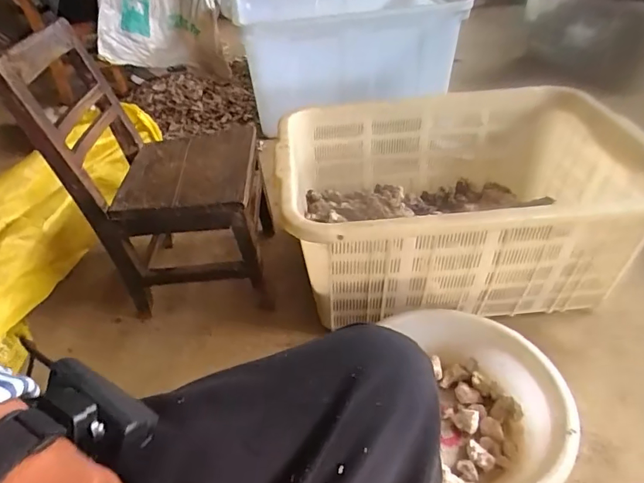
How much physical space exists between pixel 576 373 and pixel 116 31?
1.634 meters

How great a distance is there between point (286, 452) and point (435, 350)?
1.806 feet

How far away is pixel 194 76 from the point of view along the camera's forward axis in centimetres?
172.6

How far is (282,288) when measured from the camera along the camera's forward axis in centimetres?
109.1

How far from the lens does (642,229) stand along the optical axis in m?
0.711

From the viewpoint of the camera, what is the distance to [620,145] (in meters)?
0.920

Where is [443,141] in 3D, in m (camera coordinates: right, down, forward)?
(0.272, -0.223, 1.054)

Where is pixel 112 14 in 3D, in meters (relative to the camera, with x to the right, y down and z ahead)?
(-0.703, -0.760, 1.541)

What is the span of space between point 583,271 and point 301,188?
1.895 feet

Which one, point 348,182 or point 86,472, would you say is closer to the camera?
point 86,472

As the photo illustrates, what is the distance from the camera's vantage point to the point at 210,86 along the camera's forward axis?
1.673 metres

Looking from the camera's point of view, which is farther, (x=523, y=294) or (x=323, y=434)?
(x=523, y=294)

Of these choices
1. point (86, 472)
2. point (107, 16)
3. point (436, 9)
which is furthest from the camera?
point (107, 16)

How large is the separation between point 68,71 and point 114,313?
113.8cm

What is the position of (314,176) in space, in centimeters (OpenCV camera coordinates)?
(-1.8, -14.7, 104.7)

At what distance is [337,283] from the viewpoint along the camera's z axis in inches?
30.31

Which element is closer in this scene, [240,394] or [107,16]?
[240,394]

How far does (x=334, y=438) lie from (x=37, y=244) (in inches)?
31.00

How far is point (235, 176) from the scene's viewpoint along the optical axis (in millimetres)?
799

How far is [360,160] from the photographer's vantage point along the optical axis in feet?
3.405

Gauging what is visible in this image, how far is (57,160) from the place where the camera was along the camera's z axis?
701 millimetres

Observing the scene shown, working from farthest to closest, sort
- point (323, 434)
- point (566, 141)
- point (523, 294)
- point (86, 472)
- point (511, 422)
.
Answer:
point (566, 141) > point (523, 294) > point (511, 422) > point (323, 434) > point (86, 472)

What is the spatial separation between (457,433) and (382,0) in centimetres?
150.7
